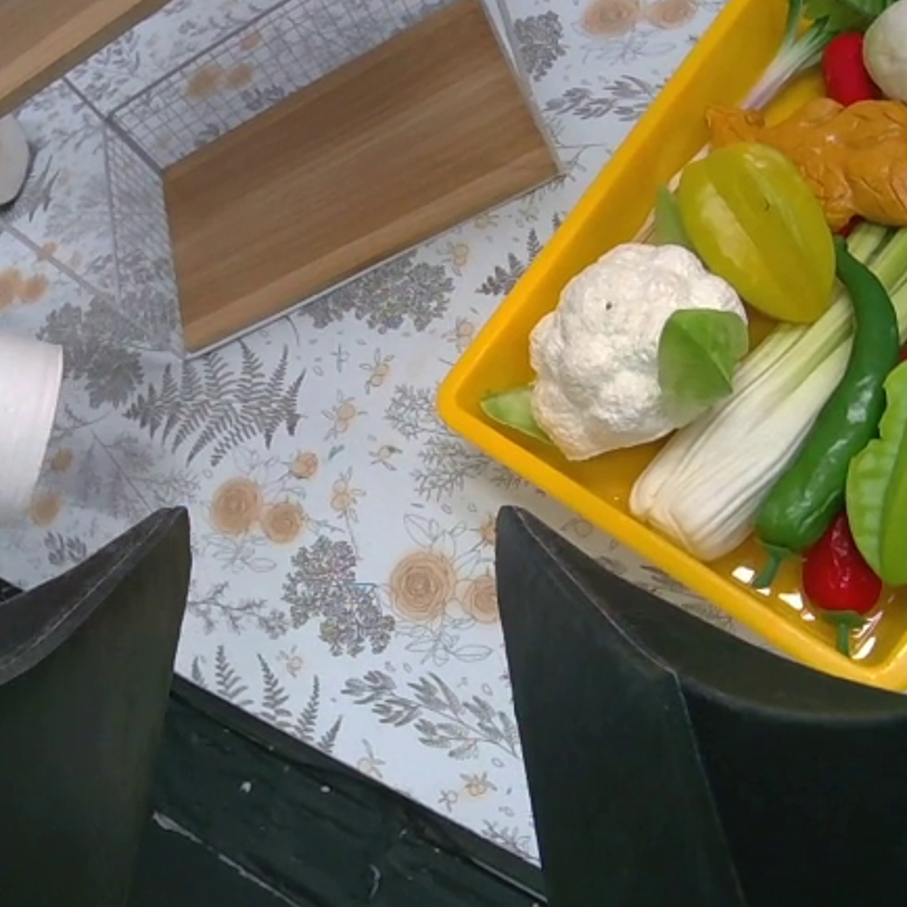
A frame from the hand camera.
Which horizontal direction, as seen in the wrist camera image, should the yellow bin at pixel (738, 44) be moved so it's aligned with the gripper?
Left
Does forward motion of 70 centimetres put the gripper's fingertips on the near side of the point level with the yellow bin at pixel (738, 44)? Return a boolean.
False
